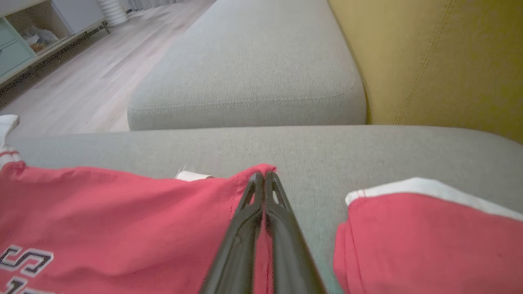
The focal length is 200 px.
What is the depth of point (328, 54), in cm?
45.0
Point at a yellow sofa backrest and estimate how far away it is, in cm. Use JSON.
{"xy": [436, 48], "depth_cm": 26.0}
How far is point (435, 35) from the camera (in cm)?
25.2
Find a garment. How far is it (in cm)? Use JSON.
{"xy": [429, 240], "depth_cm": 12.0}
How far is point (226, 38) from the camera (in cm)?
53.9
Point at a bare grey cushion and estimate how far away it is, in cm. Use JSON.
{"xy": [256, 70], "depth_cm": 42.9}
